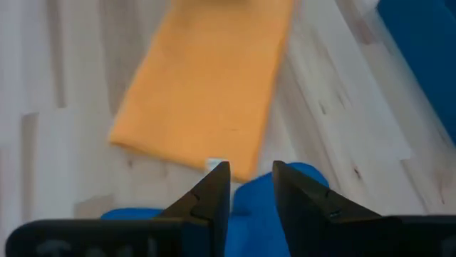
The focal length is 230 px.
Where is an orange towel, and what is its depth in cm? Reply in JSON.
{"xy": [192, 115], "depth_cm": 23.1}
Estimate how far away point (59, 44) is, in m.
0.26
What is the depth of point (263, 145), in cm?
23.0
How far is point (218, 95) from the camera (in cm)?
24.1
